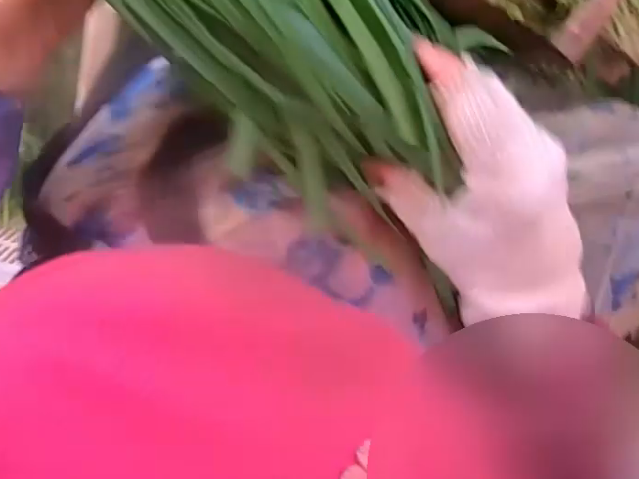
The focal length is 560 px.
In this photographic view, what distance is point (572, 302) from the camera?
0.276m

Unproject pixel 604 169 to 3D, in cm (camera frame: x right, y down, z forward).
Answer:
(23.6, -4.6, 41.8)

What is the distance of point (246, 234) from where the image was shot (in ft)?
0.953

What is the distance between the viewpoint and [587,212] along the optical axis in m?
0.418

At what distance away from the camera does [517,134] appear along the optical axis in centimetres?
24.6

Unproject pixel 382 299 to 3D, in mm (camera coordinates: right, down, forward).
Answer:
(34, 32, 297)

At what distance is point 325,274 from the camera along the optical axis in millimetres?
292

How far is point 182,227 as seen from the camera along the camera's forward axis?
0.976 ft

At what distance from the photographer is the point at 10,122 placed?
270 mm

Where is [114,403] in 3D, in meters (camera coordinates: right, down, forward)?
(-0.068, 0.059, 0.180)

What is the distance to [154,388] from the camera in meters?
0.193

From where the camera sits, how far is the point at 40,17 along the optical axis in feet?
0.824
